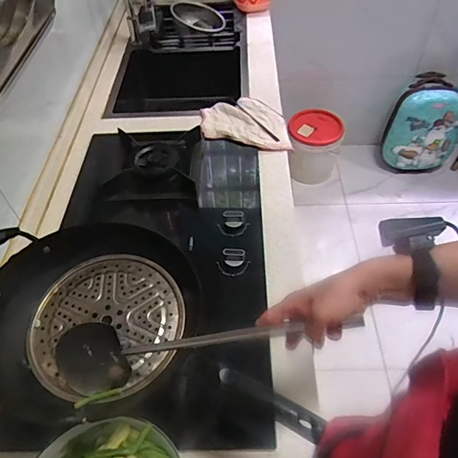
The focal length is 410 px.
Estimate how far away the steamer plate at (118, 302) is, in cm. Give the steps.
Edges: (28, 330), (184, 330)
True span: about 24.6 cm
Apparent span = 184 - 28 = 156 px
Depth = focal length * true span / apparent span = 410 * 24.6 / 156 = 64.7 cm
